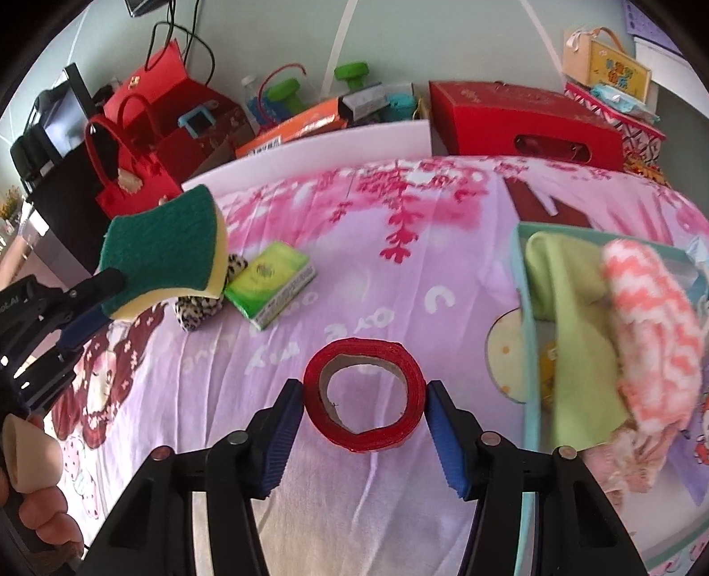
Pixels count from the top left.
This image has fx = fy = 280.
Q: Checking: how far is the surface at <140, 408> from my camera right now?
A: 17 cm
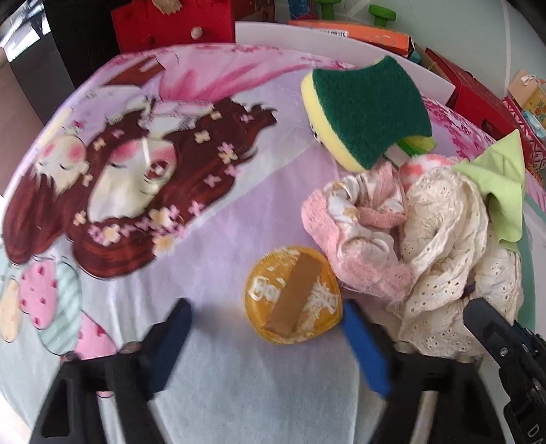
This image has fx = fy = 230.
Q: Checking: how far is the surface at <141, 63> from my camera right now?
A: 25 cm
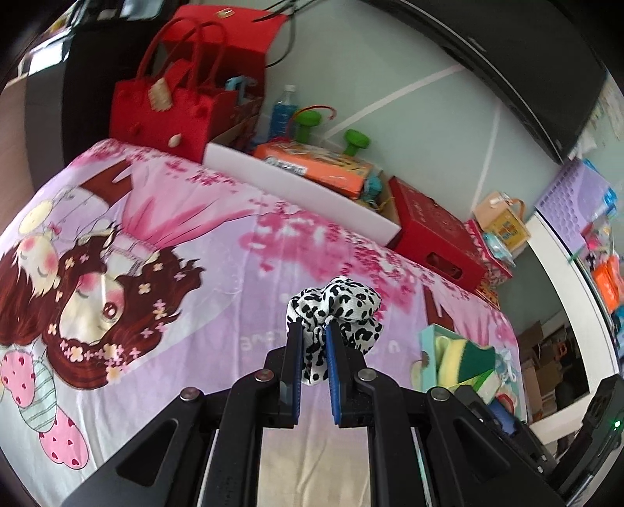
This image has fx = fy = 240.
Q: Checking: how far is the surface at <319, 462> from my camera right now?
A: 18 cm
